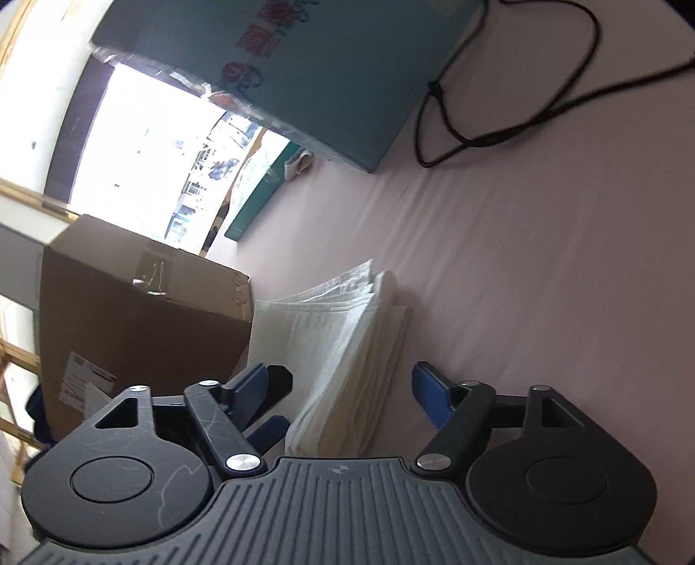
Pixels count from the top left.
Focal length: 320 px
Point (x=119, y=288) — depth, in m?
About 0.314 meters from the camera.
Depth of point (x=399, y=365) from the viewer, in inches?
I'd say 6.3 inches.
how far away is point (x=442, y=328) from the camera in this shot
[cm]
15.8 centimeters or so.
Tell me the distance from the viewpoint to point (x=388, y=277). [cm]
18.5 centimeters, roughly.
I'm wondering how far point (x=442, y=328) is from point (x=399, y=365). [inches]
It's about 1.1 inches.
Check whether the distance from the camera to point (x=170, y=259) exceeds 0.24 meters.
yes
